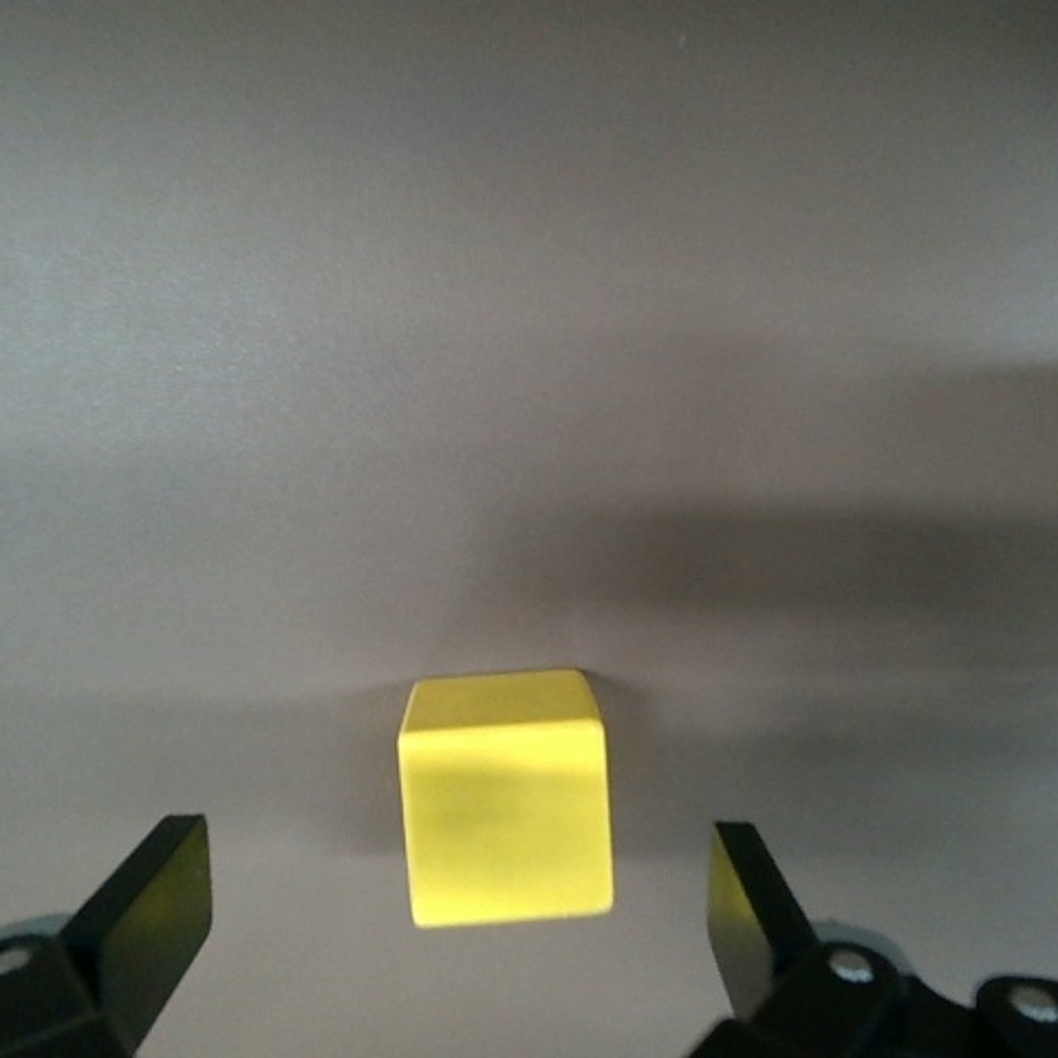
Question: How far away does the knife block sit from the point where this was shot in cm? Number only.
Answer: can't see any knife block

Question: Locate the block and estimate the distance from the camera (cm).
Answer: <503, 794>, 20.7 cm

